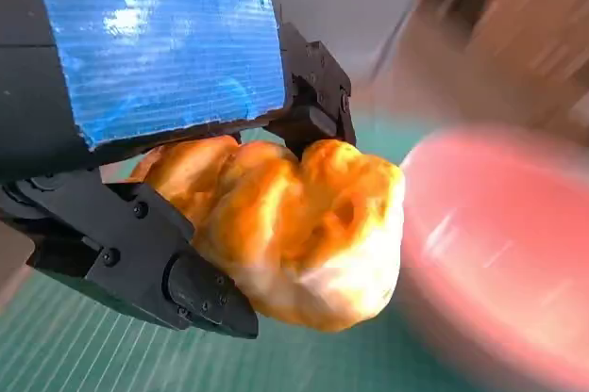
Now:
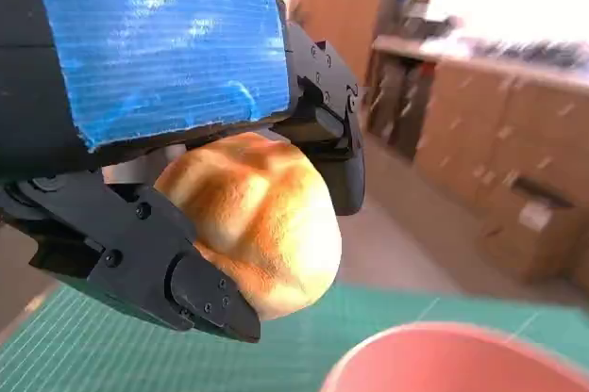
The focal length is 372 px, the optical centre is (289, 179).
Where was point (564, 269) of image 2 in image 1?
out of view
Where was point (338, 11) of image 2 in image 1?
out of view
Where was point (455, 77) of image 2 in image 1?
out of view
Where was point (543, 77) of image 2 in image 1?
out of view
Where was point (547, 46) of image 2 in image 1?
out of view
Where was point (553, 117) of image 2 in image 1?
out of view
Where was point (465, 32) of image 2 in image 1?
out of view
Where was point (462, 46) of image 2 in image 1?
out of view
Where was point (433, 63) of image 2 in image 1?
out of view
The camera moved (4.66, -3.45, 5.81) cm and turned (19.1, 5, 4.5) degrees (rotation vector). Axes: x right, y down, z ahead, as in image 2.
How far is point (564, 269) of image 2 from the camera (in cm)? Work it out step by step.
Match in image 1: out of view, so can't triangulate
Depth: about 161.2 cm
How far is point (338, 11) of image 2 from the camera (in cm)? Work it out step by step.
Match in image 1: out of view, so can't triangulate
Depth: about 332.2 cm
